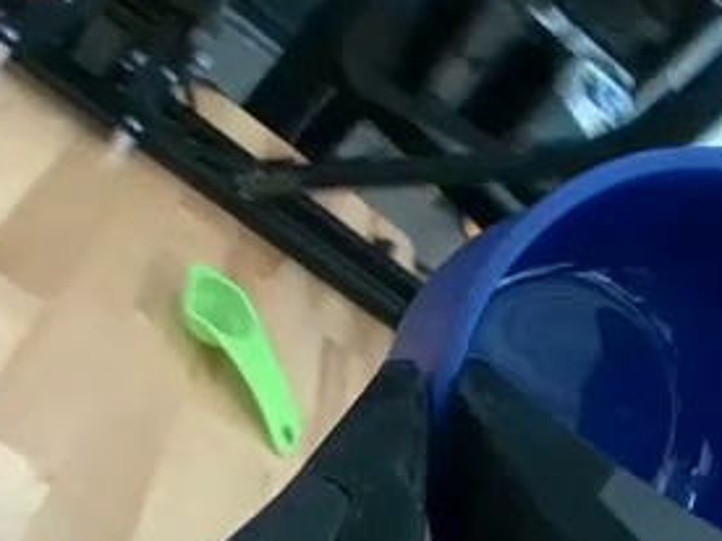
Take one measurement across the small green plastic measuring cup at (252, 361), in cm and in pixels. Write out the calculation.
Actual size ≈ 12.4 cm
Edge pixels: (189, 272), (300, 427)
Size in pixels = √((300 - 189)² + (427 - 272)²) = 191 px
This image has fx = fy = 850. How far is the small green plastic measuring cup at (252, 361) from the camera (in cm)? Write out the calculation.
Distance = focal length × actual size / size in pixels = 850 × 12.4 / 191 = 55.2 cm
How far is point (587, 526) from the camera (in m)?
0.064
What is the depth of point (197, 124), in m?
0.696
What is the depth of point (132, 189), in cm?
61.8
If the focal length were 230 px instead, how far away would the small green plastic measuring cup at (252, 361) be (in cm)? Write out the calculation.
Distance = focal length × actual size / size in pixels = 230 × 12.4 / 191 = 14.9 cm
